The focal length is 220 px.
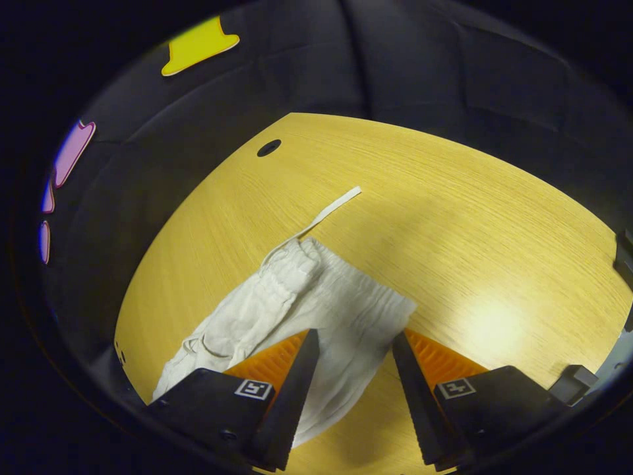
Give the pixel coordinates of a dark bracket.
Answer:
[631,264]

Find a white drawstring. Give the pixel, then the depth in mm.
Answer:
[326, 212], 231 mm

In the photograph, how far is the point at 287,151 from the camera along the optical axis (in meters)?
0.367

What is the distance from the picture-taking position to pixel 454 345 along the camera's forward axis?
0.109 meters

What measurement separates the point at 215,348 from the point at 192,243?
0.230 m

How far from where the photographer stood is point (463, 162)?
192mm

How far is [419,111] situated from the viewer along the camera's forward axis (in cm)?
43.6

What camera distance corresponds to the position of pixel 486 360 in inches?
3.47

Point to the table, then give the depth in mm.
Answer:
(491,218), 145 mm

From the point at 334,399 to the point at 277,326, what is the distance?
8.7 cm

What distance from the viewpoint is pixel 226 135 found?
436mm

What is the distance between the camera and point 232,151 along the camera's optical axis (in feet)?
1.601

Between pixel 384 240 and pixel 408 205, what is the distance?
0.050 m

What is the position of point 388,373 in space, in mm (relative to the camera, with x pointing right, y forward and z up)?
(48, 118, -114)

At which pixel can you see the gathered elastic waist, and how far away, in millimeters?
(347, 277), 175 millimeters

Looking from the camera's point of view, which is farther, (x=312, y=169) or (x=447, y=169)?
(x=312, y=169)

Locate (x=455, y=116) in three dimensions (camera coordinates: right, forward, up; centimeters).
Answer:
(35.0, 38.5, 38.2)

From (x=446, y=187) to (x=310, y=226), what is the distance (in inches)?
6.06

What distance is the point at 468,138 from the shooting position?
0.401 m

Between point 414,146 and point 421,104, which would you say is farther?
point 421,104

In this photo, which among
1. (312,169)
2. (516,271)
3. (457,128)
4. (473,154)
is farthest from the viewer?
(457,128)
